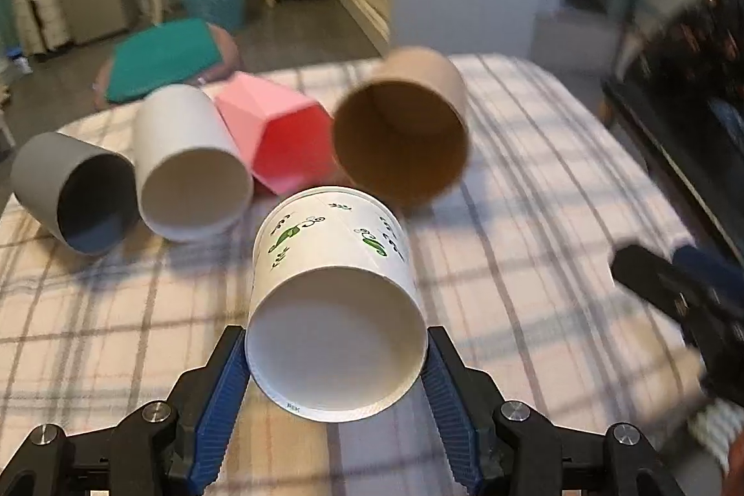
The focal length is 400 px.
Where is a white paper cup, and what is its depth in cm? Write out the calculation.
Pixel: (335, 341)
Edges: (250, 304), (419, 304)
Span in the image = 419 - 250 = 169 px
Actual span ~ 4.5 cm
Depth = focal length * actual span / span in the image = 400 * 4.5 / 169 = 10.7 cm
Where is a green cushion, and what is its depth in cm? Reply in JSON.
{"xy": [170, 52], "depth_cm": 57.0}
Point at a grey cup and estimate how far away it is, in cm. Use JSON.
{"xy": [77, 187], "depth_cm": 27.2}
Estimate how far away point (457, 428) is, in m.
0.077
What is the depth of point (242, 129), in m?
0.244
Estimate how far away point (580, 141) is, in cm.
30.2
